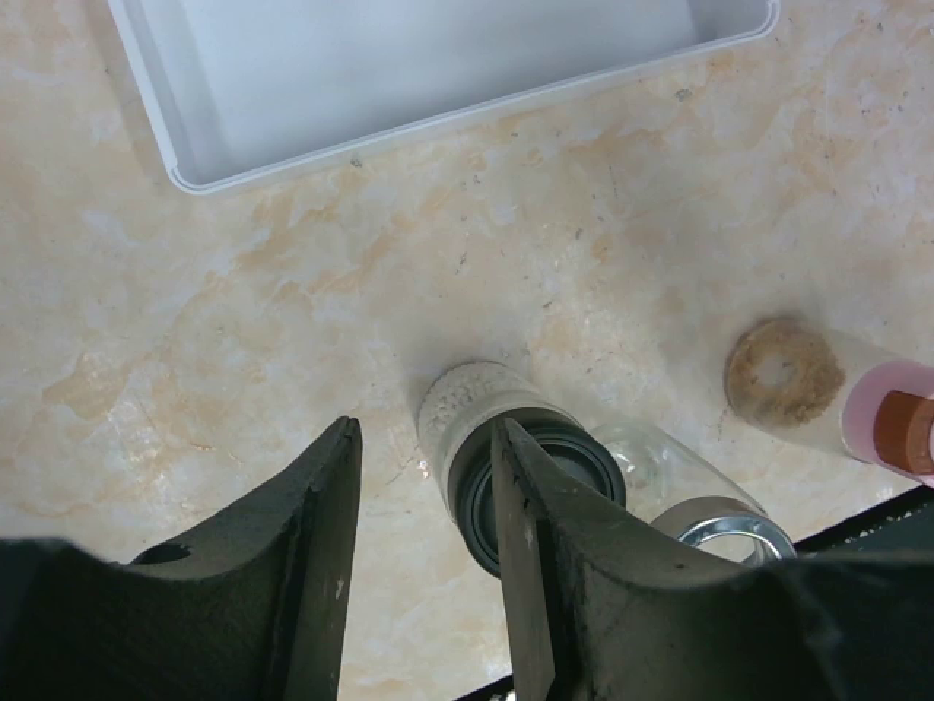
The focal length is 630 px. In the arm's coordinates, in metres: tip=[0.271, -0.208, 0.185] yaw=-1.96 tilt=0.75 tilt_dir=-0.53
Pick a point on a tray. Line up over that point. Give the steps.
Tray: at (292, 86)
Spot straight below the gripper: (378, 344)
Error right in the image ≈ -0.039 m
Error up in the image ≈ 0.120 m
Image right, in the arm's axes = (cos(yaw), sin(yaw)) = (cos(-1.96), sin(-1.96)) = (-0.379, -0.925)
Image up, in the arm's axes = (-sin(yaw), cos(yaw)) = (0.925, -0.379)
Move = error right × image right + error up × image up = -0.039 × (-0.379, -0.925) + 0.120 × (0.925, -0.379) = (0.126, -0.009) m
Goal = tip + move = (0.271, -0.208) + (0.126, -0.009) = (0.397, -0.217) m
Distance to move = √(0.126² + (-0.009)²) = 0.126 m
Lined up to begin with (within 0.02 m)? 0.126 ≥ 0.02, so no
